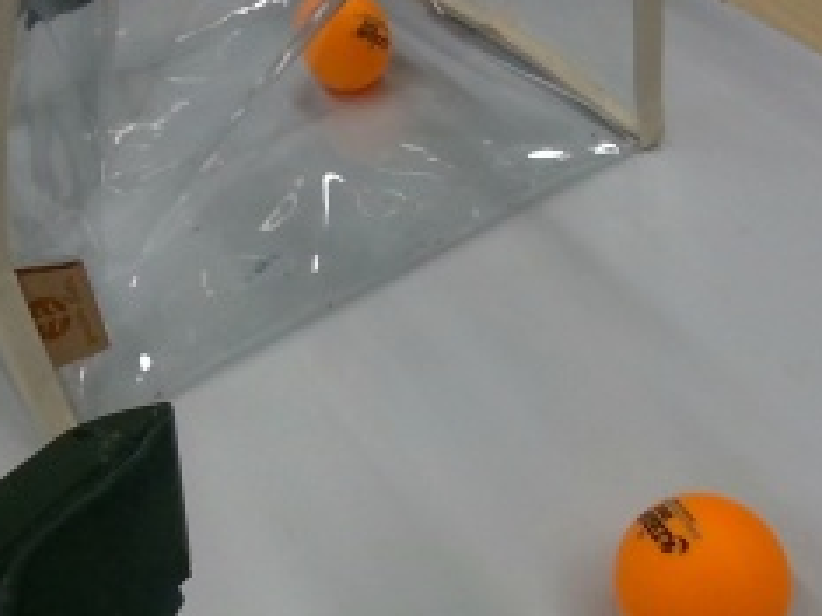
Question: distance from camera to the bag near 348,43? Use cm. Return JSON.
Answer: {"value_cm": 32.4}

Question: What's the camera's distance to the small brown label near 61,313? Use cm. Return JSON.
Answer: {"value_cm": 21.7}

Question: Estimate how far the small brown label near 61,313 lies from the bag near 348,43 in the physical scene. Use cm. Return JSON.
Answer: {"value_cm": 17.8}

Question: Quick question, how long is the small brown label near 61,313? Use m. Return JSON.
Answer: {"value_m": 0.028}

